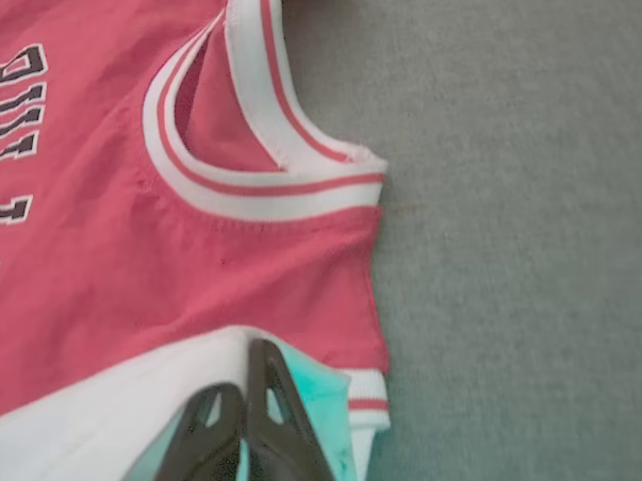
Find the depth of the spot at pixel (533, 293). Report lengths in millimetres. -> 172 mm.
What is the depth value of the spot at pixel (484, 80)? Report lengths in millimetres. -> 217 mm, roughly.
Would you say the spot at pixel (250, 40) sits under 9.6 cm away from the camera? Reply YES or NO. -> NO
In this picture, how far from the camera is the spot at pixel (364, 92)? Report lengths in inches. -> 8.7 in, roughly.
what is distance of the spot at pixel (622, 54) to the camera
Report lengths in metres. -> The camera is 0.216 m from the spot at pixel (622, 54).
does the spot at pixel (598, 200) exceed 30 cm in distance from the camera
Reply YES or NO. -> NO
